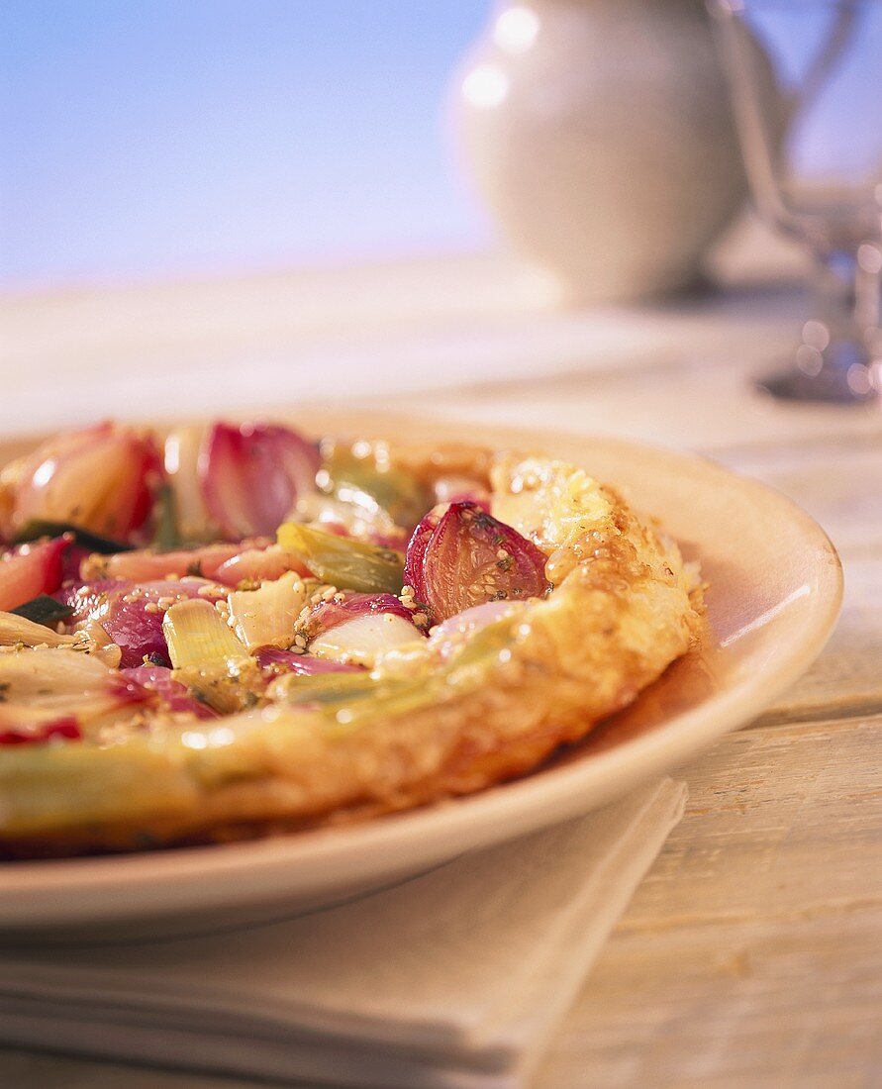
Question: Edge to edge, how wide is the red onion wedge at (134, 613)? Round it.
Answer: 0.02 m.

